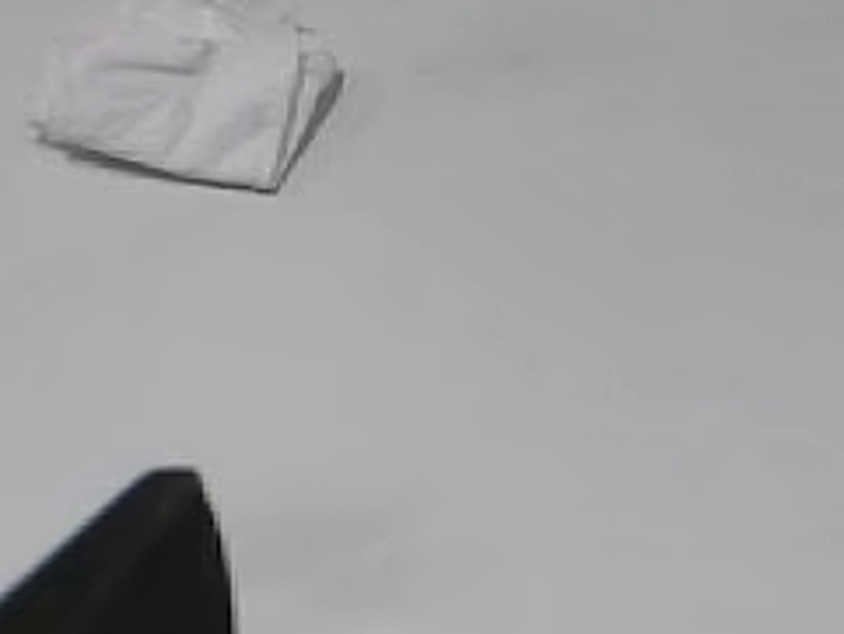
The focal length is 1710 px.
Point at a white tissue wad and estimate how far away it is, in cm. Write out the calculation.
Position in the image: (204, 89)
Endpoints: (70, 39), (319, 122)
Span in pixels = √((319 - 70)² + (122 - 39)²) = 262 px
True span ≈ 6.5 cm
Depth = focal length × true span / span in pixels = 1710 × 6.5 / 262 = 42.4 cm
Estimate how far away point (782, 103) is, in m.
0.435
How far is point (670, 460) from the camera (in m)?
0.368
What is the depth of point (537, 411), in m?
0.376
